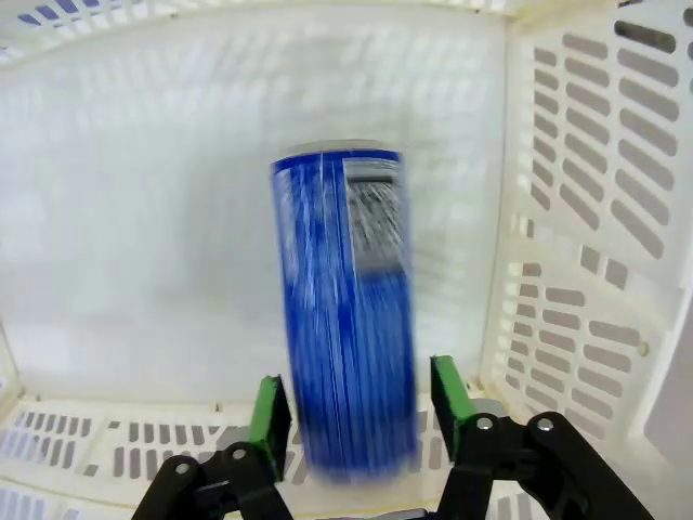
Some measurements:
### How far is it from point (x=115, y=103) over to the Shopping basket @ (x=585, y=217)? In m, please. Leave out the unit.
0.240

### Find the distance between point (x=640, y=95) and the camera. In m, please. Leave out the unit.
0.102

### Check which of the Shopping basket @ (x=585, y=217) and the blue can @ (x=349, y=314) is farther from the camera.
Shopping basket

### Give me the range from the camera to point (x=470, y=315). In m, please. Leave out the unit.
0.242

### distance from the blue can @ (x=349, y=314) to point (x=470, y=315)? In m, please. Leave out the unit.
0.139

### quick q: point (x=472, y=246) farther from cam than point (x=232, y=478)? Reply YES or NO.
YES

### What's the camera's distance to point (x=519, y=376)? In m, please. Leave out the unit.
0.208

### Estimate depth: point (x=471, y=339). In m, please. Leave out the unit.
0.247

